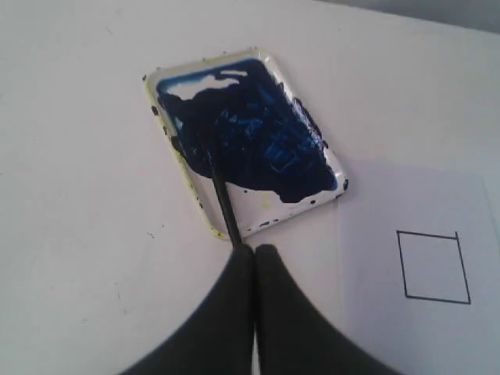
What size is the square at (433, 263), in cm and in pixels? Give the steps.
Physical size ~ 7.9 cm
Edge pixels: (429, 234), (438, 300)
Size in the image = sqrt((438 - 429)**2 + (300 - 234)**2) = 67 px
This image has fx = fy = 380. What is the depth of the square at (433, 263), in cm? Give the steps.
Distance = focal length * physical size / size in the image = 380 * 7.9 / 67 = 44.8 cm
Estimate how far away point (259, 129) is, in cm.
51.2
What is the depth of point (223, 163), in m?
0.476
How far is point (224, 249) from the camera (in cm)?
42.7
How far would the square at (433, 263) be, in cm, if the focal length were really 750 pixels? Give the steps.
Distance = focal length * physical size / size in the image = 750 * 7.9 / 67 = 88.4 cm
